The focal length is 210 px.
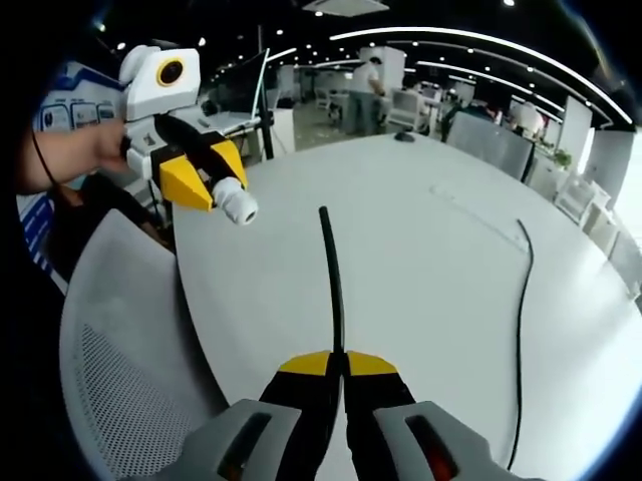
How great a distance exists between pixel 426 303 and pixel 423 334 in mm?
48

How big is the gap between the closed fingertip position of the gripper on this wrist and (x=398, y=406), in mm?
77

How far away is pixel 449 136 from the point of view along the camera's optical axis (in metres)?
0.882

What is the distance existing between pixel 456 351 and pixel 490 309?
9.8cm

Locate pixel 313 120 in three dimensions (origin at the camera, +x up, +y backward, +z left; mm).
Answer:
(2914, -4152, 384)

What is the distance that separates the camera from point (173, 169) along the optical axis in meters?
0.101

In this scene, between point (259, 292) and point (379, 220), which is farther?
point (379, 220)

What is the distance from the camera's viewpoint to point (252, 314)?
9.97 inches

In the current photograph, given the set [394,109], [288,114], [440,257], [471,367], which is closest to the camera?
[471,367]

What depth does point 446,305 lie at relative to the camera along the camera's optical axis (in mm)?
257

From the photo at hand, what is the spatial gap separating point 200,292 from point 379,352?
0.265 m

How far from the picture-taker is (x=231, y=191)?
11.7cm

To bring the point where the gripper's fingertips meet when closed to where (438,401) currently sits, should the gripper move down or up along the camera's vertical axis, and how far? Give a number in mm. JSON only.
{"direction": "down", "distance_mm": 104}

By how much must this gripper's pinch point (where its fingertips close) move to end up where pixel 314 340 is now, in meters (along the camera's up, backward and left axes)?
(-0.043, -0.104, 0.023)

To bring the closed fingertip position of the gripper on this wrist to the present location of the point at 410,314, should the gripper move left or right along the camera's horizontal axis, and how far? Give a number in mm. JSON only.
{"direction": "right", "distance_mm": 99}

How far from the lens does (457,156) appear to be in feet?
2.476

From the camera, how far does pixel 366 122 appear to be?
309.2cm

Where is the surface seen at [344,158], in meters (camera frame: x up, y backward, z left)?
(0.290, -0.633, -0.045)

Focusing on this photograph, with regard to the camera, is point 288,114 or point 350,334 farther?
point 288,114

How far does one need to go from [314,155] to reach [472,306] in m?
0.622

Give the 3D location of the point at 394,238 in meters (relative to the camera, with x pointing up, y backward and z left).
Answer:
(0.018, -0.356, -0.111)

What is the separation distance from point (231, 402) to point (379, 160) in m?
0.696

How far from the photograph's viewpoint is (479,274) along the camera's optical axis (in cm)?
29.2

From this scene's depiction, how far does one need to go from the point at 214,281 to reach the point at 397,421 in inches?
12.43

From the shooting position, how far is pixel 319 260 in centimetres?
32.2

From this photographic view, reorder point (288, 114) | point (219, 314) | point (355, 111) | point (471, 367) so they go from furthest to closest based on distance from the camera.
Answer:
point (355, 111) → point (288, 114) → point (219, 314) → point (471, 367)
